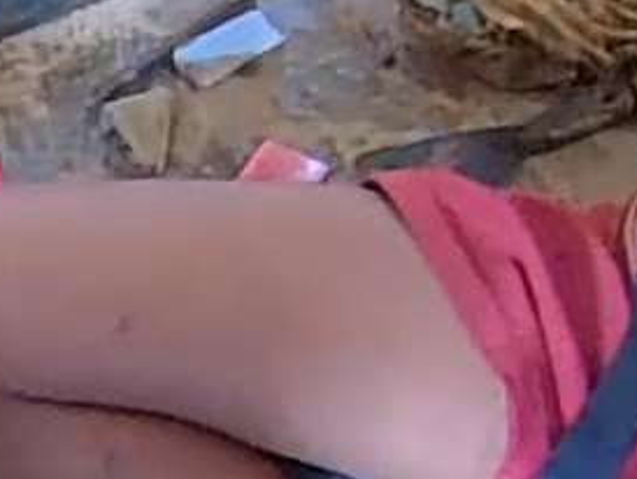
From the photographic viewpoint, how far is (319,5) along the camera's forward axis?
947 millimetres

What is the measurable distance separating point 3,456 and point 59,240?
0.104m

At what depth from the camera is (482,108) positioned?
891 millimetres

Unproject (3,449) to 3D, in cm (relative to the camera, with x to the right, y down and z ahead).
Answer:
(-14.2, 9.5, 60.1)

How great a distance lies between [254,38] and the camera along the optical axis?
92.6 cm

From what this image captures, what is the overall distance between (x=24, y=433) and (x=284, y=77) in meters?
0.383

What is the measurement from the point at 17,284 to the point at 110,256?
1.80 inches

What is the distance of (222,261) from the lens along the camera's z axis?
0.642m

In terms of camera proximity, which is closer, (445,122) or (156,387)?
(156,387)

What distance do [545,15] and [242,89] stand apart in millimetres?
201

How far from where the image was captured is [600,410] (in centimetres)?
56.7

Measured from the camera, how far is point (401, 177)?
0.658m

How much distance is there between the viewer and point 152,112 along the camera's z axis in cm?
88.0

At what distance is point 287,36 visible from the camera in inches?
36.49

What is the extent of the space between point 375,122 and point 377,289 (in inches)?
10.63

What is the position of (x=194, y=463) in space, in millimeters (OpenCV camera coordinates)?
(-55, 100, 599)

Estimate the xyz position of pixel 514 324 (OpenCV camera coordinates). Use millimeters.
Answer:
(85, 37, 594)

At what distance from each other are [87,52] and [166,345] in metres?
0.363

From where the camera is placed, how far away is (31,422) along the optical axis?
60.3 cm
